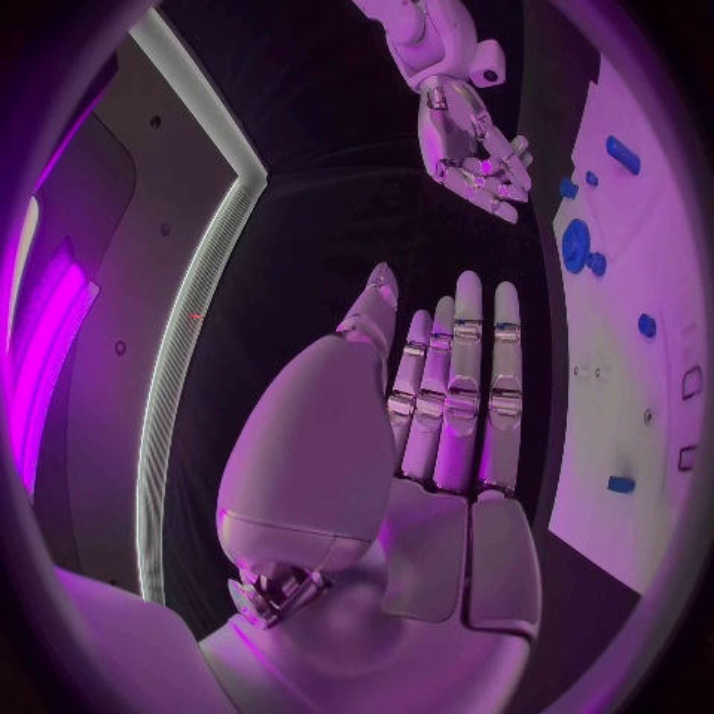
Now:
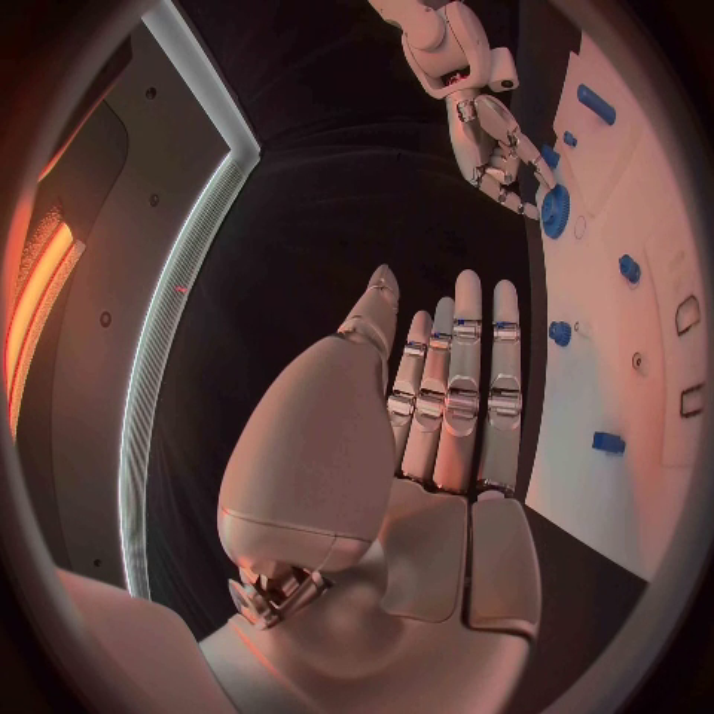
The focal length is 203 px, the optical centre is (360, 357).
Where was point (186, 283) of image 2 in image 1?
[200, 310]
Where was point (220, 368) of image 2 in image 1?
[239, 396]
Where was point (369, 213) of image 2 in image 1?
[382, 237]
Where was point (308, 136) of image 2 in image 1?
[315, 158]
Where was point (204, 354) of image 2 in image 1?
[221, 382]
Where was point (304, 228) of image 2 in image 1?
[317, 254]
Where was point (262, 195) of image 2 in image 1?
[272, 220]
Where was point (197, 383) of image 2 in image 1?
[214, 410]
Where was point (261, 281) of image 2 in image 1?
[276, 309]
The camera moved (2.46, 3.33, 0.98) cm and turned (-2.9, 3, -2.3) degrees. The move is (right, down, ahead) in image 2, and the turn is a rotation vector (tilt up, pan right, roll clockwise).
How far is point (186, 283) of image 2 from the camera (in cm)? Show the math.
In image 1: (200, 310)
Lens distortion: too large to triangulate
Estimated depth ~ 88.6 cm
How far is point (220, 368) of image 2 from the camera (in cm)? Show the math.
In image 1: (239, 396)
Lens distortion: too large to triangulate
Estimated depth ~ 67.2 cm
